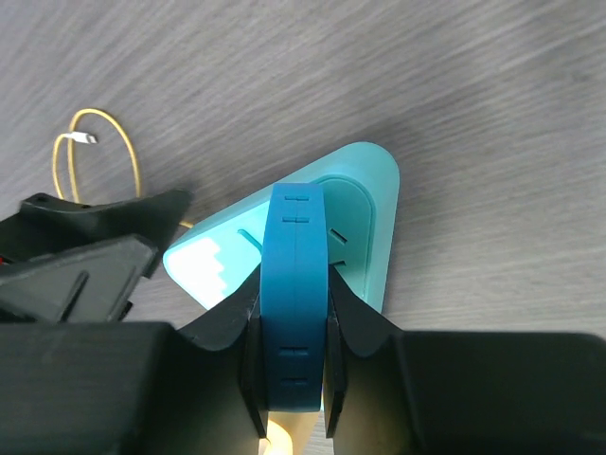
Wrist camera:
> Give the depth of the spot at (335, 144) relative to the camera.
20.1 centimeters
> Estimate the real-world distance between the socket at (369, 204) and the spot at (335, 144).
8.1 centimeters
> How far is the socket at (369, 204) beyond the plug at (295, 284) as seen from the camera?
3.5 centimeters
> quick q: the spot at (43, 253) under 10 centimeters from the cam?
no
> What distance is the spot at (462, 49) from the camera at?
15.7 centimeters
